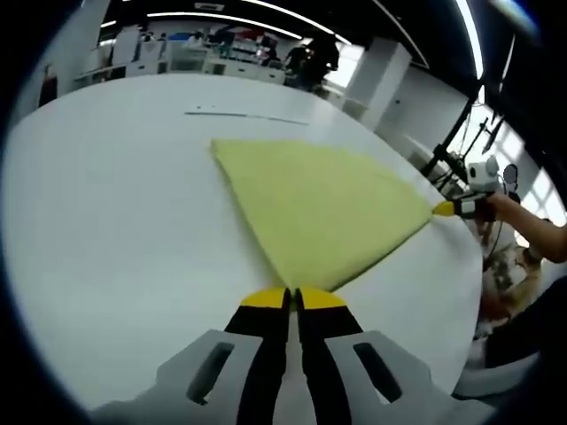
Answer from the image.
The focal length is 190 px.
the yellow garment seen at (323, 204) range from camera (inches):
8
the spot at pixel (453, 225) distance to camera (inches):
14
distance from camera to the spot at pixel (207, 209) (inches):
6
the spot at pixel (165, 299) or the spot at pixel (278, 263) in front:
spot at pixel (165, 299)
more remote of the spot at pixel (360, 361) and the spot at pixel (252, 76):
spot at pixel (252, 76)
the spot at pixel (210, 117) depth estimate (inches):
12
